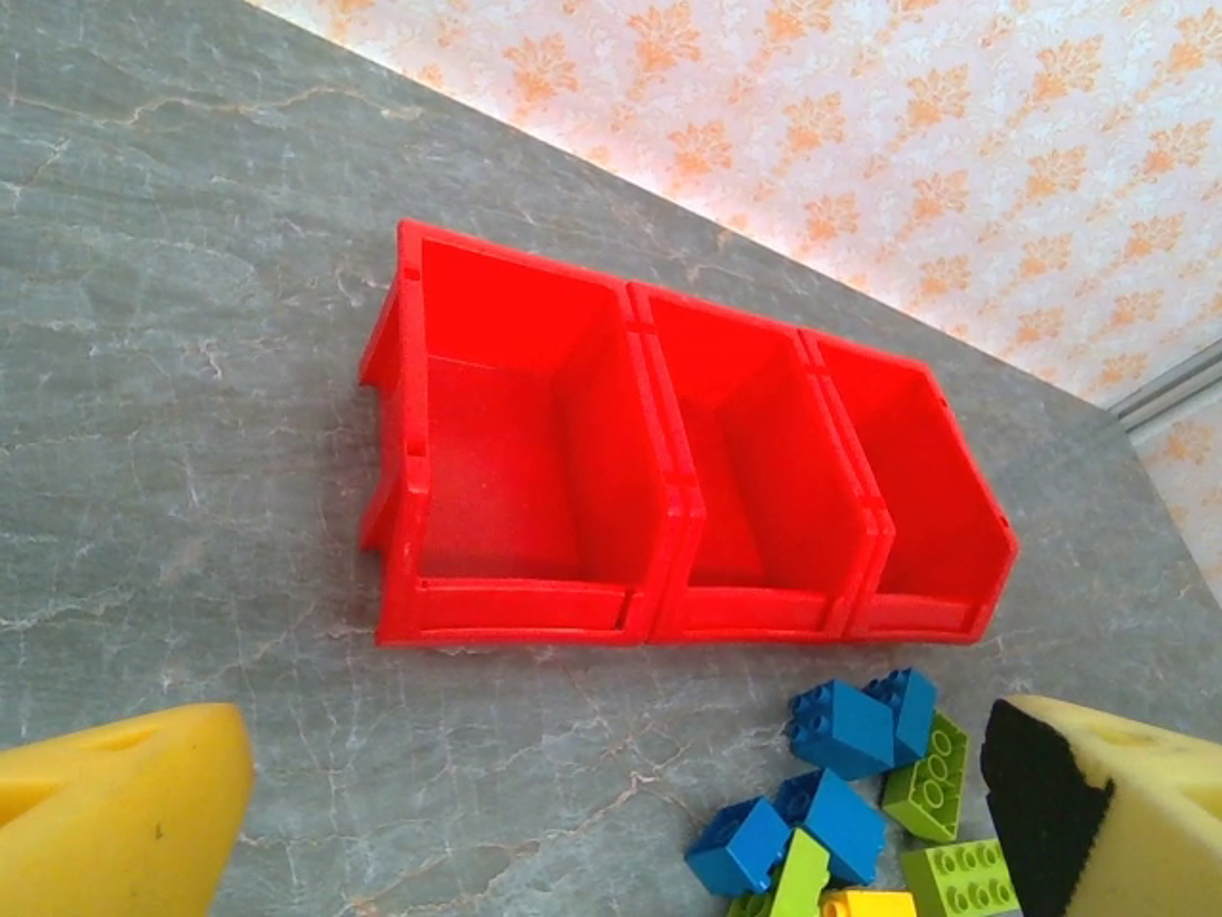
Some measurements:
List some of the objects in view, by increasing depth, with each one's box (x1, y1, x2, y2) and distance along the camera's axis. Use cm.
1. blue toy brick: [685, 799, 790, 896]; 30.4 cm
2. blue toy brick: [775, 770, 886, 885]; 33.4 cm
3. blue toy brick: [789, 680, 895, 779]; 36.2 cm
4. green toy brick: [899, 839, 1020, 917]; 36.4 cm
5. green toy brick: [882, 711, 968, 842]; 37.8 cm
6. red plastic bin: [361, 222, 689, 644]; 38.4 cm
7. blue toy brick: [865, 669, 938, 768]; 39.7 cm
8. red plastic bin: [630, 283, 878, 642]; 42.8 cm
9. red plastic bin: [802, 331, 1018, 642]; 47.0 cm

